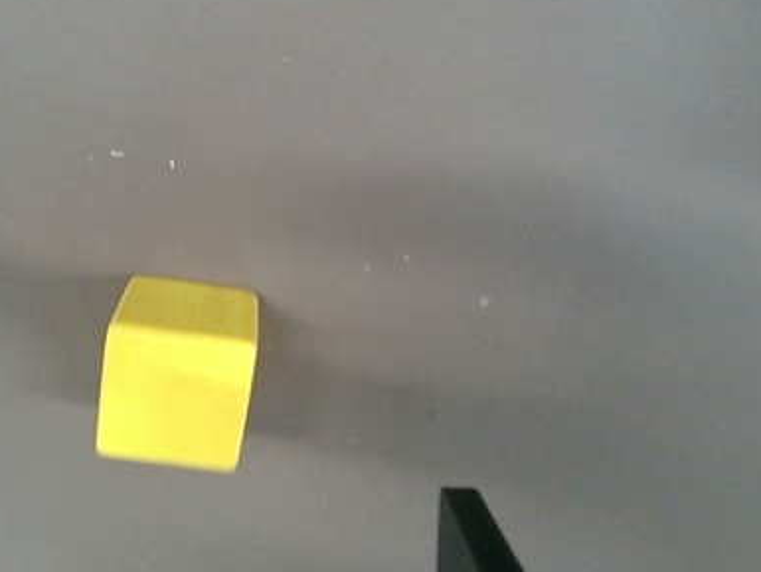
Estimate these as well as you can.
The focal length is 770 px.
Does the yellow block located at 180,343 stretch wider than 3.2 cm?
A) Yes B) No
A

